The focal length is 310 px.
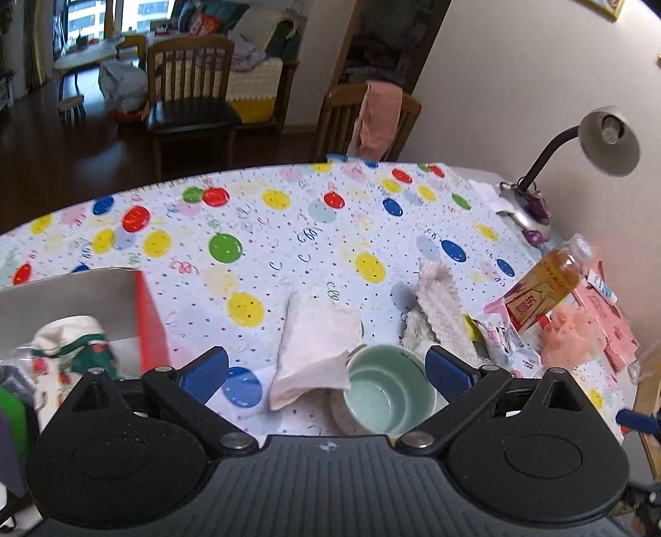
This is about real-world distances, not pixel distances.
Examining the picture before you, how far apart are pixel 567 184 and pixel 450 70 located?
1.849 ft

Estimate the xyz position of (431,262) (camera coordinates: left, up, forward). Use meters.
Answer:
(-0.124, 0.014, 0.358)

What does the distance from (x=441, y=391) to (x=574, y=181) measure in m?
0.895

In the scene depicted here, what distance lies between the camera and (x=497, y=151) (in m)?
0.837

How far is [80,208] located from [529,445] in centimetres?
53.2

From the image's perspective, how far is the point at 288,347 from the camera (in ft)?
1.028

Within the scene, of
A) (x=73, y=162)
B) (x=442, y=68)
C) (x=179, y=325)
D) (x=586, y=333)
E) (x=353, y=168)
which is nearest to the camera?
(x=179, y=325)

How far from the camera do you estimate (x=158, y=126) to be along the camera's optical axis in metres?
1.073

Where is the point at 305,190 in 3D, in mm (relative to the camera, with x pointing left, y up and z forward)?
(37, 136, 488)

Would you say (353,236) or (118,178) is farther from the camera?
(118,178)

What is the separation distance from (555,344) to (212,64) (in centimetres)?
172.9

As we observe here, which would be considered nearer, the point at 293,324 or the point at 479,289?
the point at 293,324

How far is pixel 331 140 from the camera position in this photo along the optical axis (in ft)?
3.253

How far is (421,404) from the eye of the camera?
0.253m

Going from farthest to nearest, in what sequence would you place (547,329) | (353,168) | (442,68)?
(442,68), (353,168), (547,329)

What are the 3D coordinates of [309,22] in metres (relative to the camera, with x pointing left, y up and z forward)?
(0.113, 1.524, 1.411)

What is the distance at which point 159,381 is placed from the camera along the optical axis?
0.081m

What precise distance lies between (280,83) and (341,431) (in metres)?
1.928

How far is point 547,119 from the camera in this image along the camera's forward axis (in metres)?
0.648

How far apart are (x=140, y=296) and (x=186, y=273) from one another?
0.478ft

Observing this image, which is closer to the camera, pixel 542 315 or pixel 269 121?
pixel 542 315

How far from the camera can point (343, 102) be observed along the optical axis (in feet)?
2.899

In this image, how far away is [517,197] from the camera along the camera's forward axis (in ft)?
2.165
